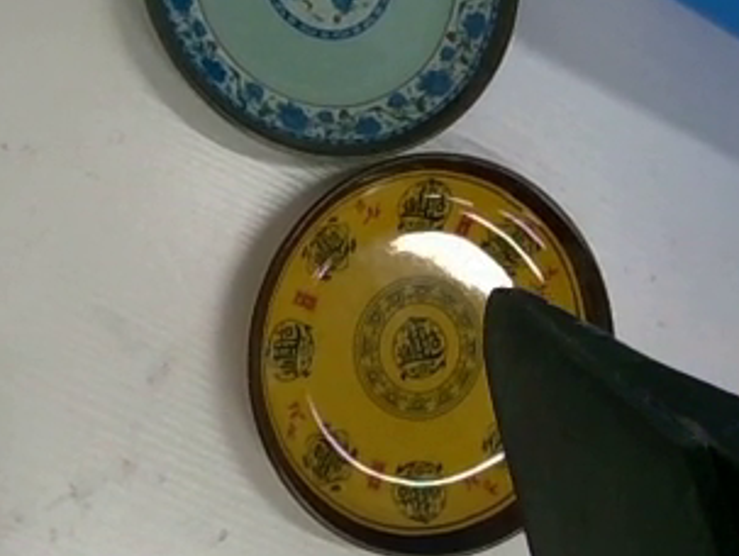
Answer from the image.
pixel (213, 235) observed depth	34.3 cm
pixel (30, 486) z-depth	32.1 cm
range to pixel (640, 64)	41.4 cm
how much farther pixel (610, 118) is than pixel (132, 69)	8.1 cm
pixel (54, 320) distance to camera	32.1 cm
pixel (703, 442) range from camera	9.0 cm
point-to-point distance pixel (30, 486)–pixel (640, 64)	29.6 cm
